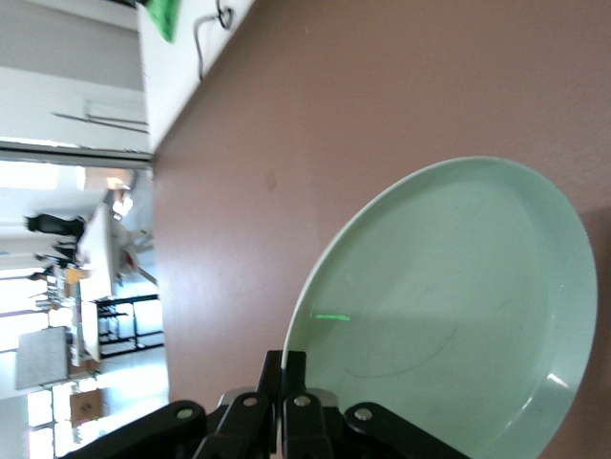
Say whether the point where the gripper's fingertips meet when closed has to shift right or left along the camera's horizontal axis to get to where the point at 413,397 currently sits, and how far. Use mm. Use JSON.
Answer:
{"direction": "right", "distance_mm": 63}

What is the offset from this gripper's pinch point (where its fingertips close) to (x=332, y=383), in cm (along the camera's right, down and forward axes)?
(2.1, 0.6, 0.3)

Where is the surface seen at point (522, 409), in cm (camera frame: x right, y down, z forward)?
(11.4, 9.4, 19.5)

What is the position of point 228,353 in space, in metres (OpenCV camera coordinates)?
(-0.148, 0.221, 0.683)

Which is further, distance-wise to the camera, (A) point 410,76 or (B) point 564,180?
(A) point 410,76

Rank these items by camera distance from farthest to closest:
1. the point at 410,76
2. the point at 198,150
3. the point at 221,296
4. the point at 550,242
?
the point at 198,150
the point at 221,296
the point at 410,76
the point at 550,242

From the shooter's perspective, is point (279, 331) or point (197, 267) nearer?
point (279, 331)

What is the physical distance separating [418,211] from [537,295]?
0.083 m

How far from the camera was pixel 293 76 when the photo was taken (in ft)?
1.540

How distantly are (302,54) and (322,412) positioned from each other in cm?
43.6

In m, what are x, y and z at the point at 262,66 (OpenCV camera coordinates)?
(-0.067, -0.241, 0.532)

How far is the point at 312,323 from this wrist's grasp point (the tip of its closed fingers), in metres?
0.028

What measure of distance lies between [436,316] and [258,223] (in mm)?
417

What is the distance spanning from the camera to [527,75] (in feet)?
0.820

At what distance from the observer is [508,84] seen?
0.260 m

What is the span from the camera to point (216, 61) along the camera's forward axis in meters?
0.659

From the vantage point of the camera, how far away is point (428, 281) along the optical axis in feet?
0.556

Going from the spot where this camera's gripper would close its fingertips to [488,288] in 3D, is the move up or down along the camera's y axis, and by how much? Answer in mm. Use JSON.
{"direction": "up", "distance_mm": 36}

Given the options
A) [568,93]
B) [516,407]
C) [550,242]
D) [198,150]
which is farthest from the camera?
[198,150]

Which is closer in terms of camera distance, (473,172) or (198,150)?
(473,172)

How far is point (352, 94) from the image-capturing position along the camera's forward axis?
387 mm

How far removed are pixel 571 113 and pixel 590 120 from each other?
0.038 feet

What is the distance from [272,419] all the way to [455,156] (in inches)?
9.82

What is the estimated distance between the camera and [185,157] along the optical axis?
812 mm

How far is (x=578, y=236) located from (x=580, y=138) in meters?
0.093

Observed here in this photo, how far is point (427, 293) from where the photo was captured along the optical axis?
0.561 feet

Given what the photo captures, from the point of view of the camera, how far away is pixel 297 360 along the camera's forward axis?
5.81 inches
